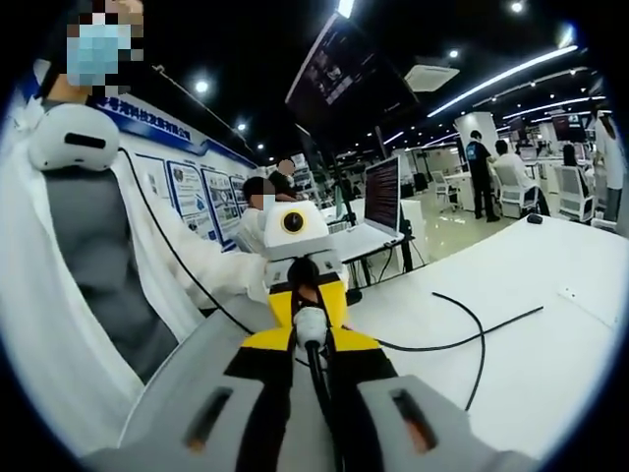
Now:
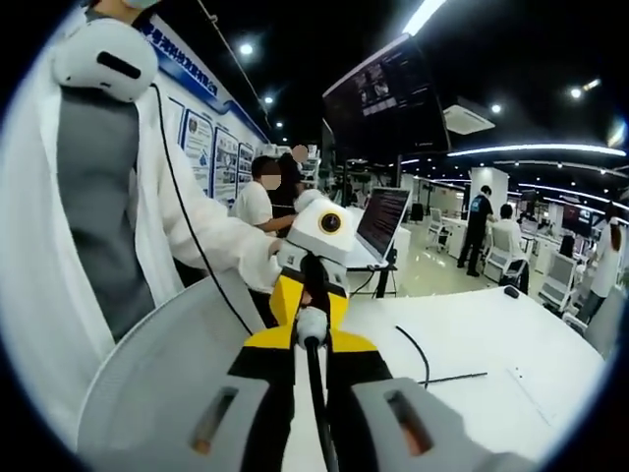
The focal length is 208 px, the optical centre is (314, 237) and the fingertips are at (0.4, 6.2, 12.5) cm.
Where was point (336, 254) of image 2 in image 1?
[319, 243]
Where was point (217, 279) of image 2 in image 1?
[226, 310]
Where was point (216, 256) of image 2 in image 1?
[223, 291]
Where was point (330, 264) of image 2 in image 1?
[318, 255]
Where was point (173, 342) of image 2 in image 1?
[201, 370]
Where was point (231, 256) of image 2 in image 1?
[238, 287]
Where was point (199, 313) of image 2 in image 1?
[225, 339]
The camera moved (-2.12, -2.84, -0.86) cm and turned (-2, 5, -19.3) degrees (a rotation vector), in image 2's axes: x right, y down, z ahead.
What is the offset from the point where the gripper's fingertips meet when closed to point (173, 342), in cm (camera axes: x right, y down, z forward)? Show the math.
Match in image 1: (201, 370)
Lens distortion: too large to triangulate
Depth by eye ≈ 18.6 cm
Right of the camera ≈ -17.2 cm
Down from the camera ≈ 12.9 cm
From the fingertips = (right, down, depth) - fingertips = (-17.2, 12.9, 18.6) - (0.4, 6.2, 12.5) = (-17.6, 6.7, 6.1) cm
Between the fingers? no
